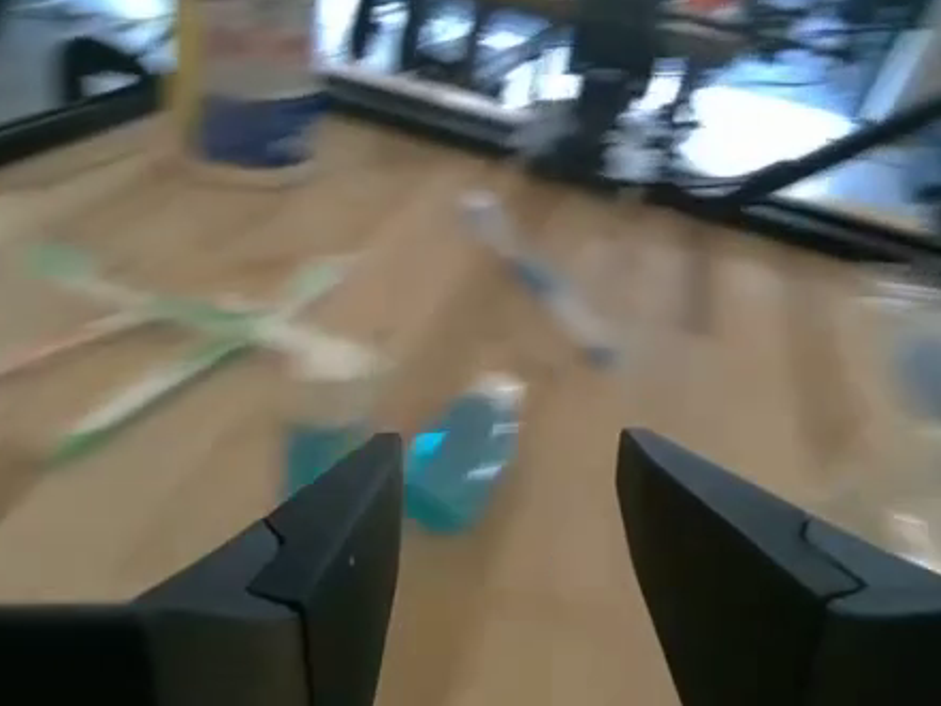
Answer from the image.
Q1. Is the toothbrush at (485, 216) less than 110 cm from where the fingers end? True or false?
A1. True.

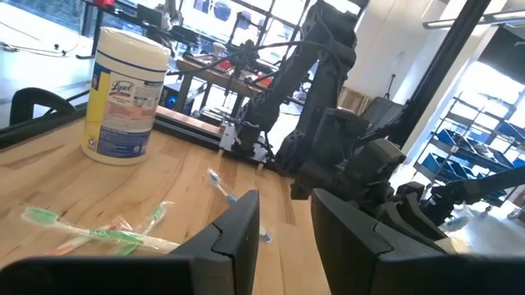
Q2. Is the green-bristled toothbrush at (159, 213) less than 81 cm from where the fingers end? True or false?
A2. True.

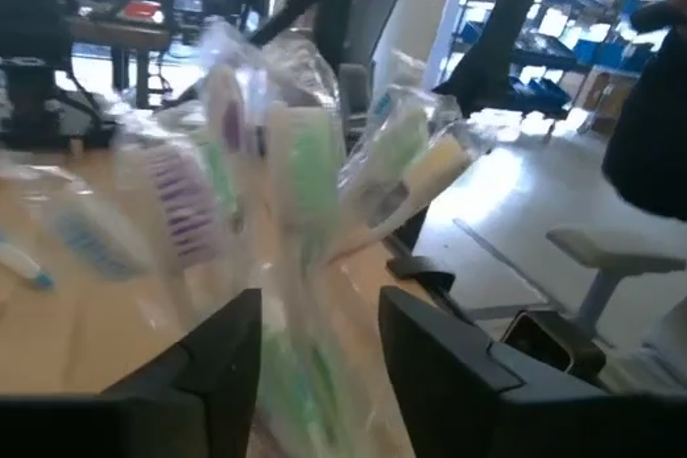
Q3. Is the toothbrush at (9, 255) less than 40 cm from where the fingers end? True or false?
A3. True.

